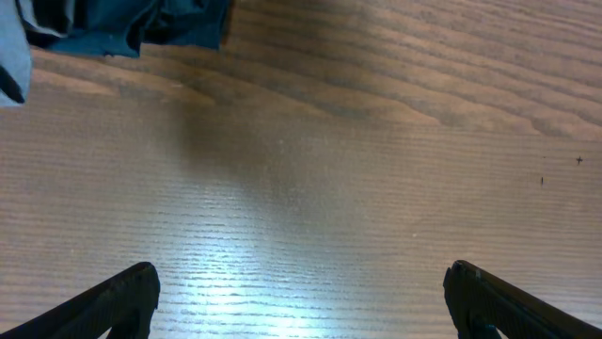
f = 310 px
<question>How far is the spot at (361, 44) to the spot at (289, 197), in mm? Number only.</question>
<answer>117</answer>
<question>Estimate the distance from the camera to the spot at (96, 222). Measure in mm. Number only.</question>
<answer>190</answer>
<question>Say the depth of the spot at (361, 44). Measure in mm. Number only.</question>
<answer>212</answer>
<question>What's farther from the viewpoint: the spot at (160, 190) or the spot at (479, 281)?</question>
<answer>spot at (160, 190)</answer>
<question>Depth of the spot at (177, 256) from the viewer, in mm? Number only.</question>
<answer>200</answer>
<question>Next, the distance between the spot at (248, 266) and the spot at (177, 256). Measure in mm. Number only.</question>
<answer>47</answer>
